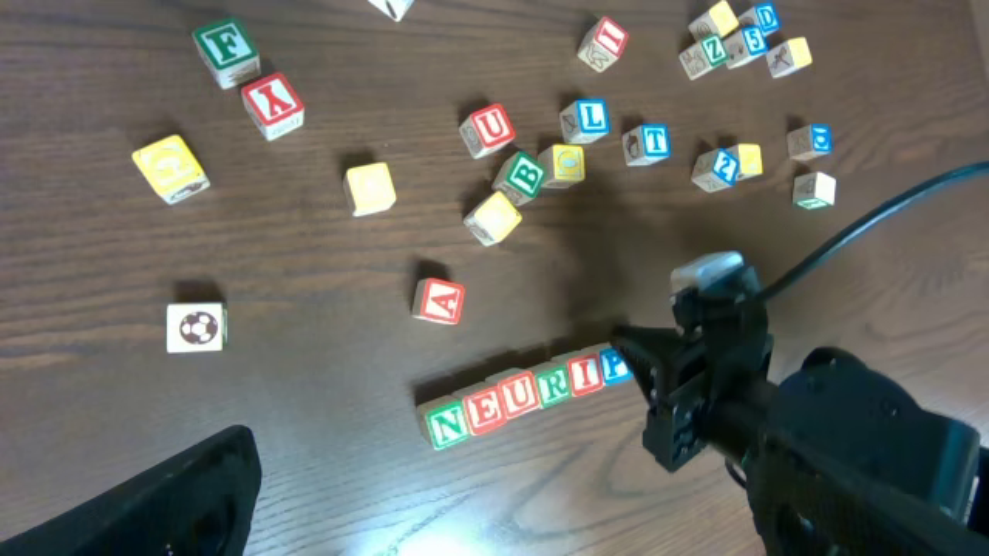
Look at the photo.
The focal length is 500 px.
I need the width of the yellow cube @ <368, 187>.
32 mm
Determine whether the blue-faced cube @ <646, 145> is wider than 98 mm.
Nope
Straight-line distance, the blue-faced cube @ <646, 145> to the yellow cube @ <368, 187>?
256 mm
